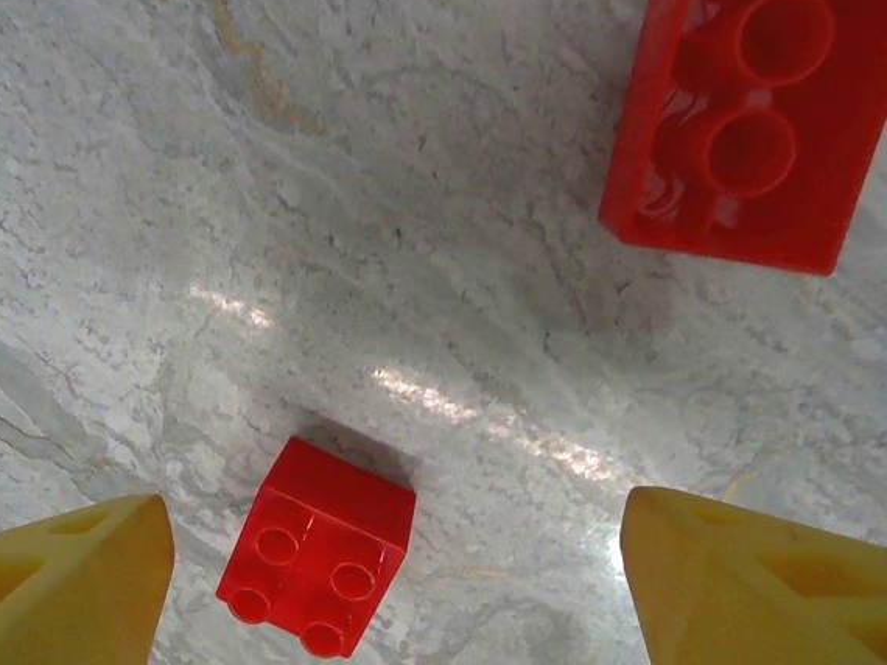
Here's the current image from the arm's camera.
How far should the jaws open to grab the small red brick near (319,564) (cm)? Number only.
3.1

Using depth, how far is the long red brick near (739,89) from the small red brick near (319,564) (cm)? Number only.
11.1

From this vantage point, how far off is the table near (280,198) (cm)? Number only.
12.3

